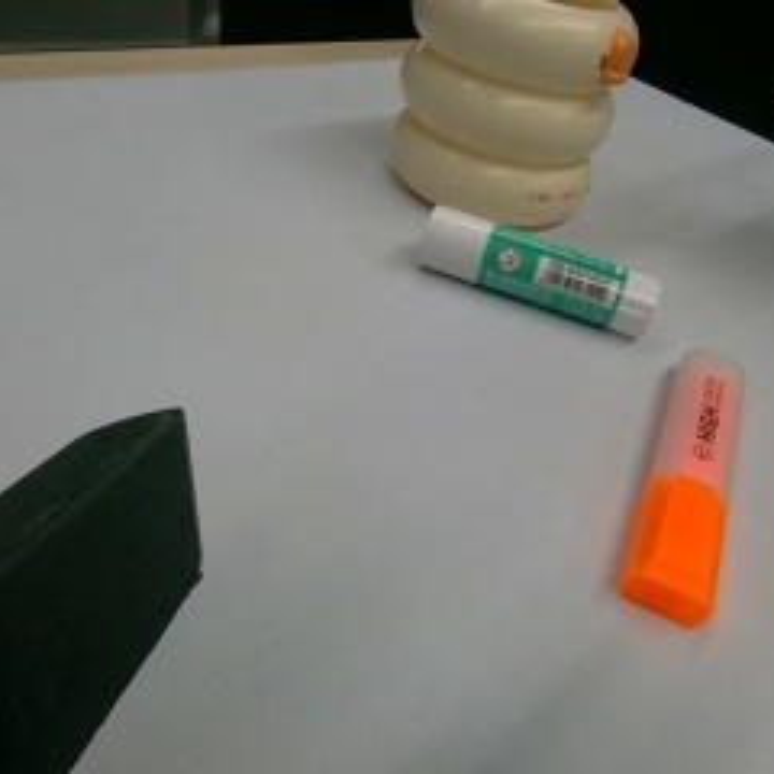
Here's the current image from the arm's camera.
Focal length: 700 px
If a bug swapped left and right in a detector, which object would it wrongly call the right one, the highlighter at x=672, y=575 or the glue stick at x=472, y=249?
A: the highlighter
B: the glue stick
B

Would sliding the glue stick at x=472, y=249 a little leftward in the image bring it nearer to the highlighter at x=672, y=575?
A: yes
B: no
B

